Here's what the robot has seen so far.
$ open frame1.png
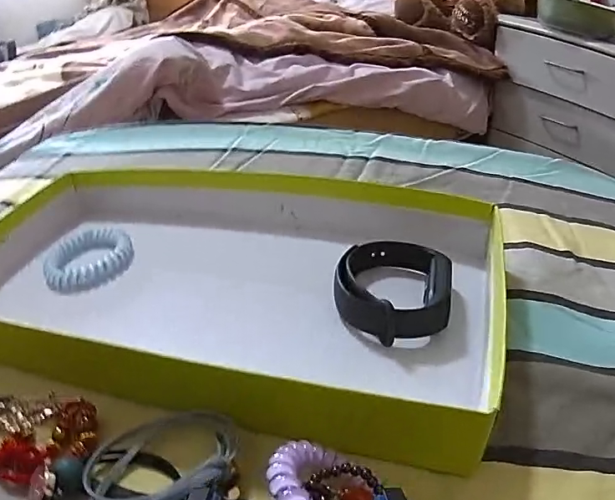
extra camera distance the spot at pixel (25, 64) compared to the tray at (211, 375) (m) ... 1.453
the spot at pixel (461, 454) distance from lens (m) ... 0.152
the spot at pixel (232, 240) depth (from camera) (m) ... 0.292
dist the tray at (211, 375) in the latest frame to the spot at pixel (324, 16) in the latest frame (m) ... 1.354
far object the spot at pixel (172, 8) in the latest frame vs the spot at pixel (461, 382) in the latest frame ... spot at pixel (172, 8) in the latest frame
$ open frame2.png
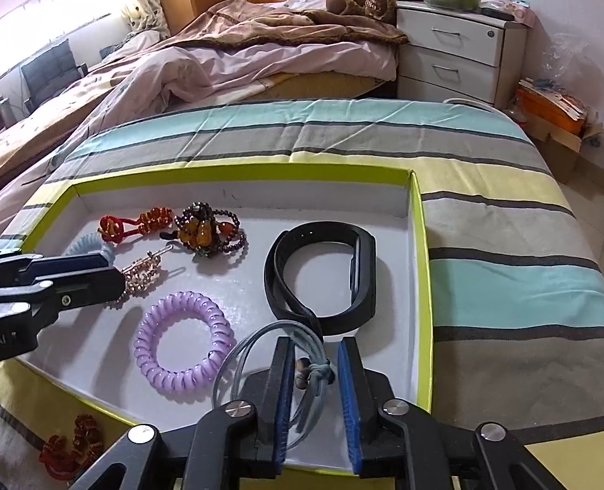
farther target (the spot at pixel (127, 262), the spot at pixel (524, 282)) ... spot at pixel (127, 262)
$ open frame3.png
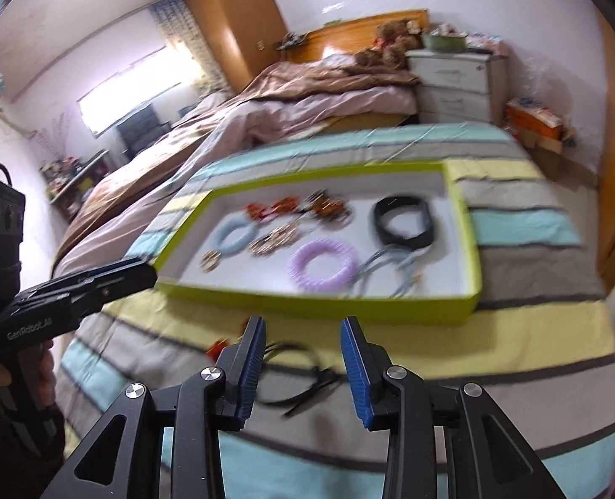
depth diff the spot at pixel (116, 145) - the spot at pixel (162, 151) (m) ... 0.799
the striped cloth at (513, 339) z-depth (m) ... 0.117
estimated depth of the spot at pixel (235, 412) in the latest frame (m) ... 0.063
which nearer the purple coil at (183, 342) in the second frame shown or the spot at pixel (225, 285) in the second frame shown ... purple coil at (183, 342) in the second frame shown
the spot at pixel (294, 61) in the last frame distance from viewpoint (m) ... 1.916
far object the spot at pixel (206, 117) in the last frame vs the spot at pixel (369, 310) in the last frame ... spot at pixel (206, 117) in the last frame
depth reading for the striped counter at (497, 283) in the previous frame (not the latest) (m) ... 0.146
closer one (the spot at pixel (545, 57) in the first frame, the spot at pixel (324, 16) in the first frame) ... spot at pixel (545, 57) in the first frame
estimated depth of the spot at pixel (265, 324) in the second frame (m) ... 0.148
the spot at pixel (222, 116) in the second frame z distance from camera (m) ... 0.327
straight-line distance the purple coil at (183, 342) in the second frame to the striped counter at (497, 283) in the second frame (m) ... 0.166
